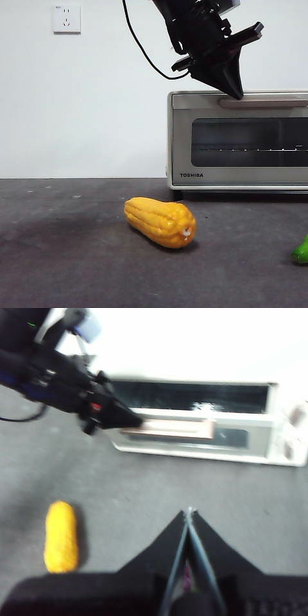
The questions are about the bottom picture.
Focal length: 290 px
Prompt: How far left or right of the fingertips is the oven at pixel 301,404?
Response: Something like 15.5 cm right.

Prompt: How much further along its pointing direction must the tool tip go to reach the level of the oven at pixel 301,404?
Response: About 30.5 cm along the axis.

